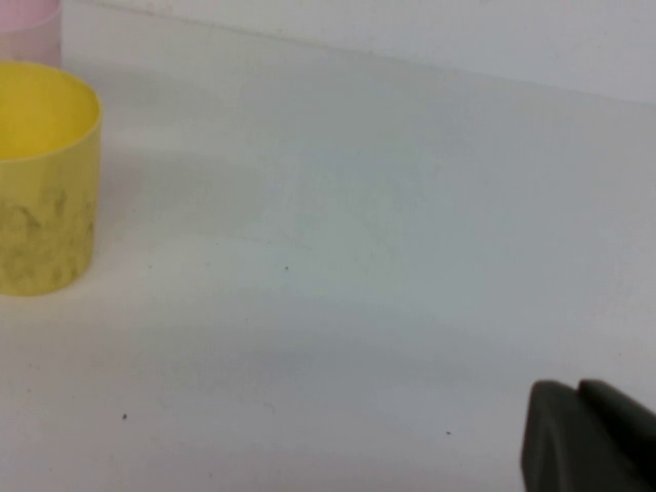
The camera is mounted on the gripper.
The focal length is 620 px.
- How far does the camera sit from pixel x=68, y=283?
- Approx. 29.9 centimetres
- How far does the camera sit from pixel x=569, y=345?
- Approx. 33.8 centimetres
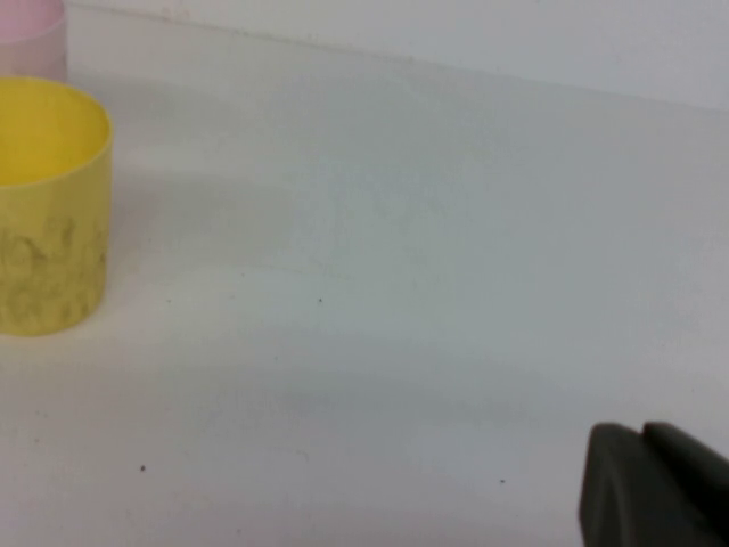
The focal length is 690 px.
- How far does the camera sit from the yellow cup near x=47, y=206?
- Approx. 24.2 centimetres
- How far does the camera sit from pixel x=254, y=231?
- Approx. 37.0 centimetres
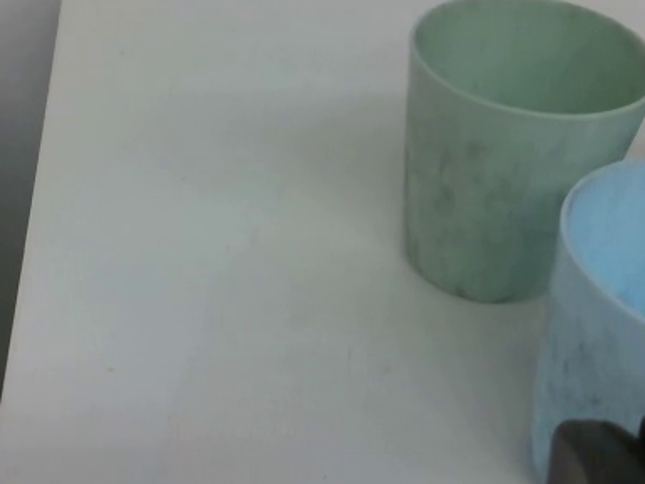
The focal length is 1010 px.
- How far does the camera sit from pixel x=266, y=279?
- Approx. 38.0 centimetres
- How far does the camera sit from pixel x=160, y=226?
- Approx. 40.0 centimetres
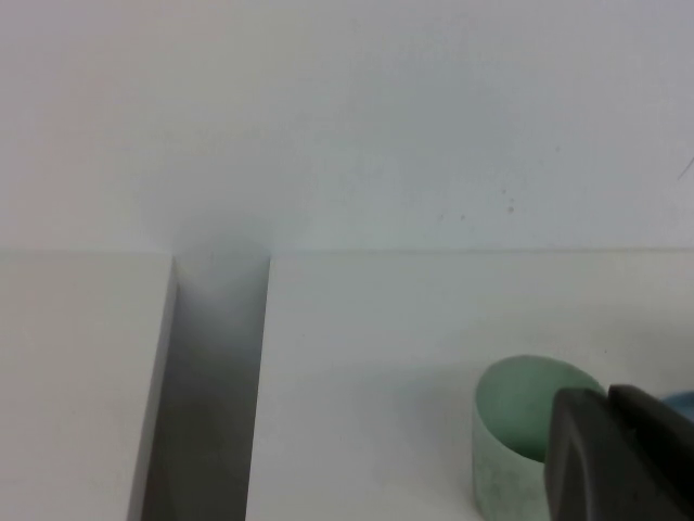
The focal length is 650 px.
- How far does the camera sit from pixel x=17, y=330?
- Approx. 57.3 centimetres
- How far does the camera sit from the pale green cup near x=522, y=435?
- Approx. 42.2 centimetres
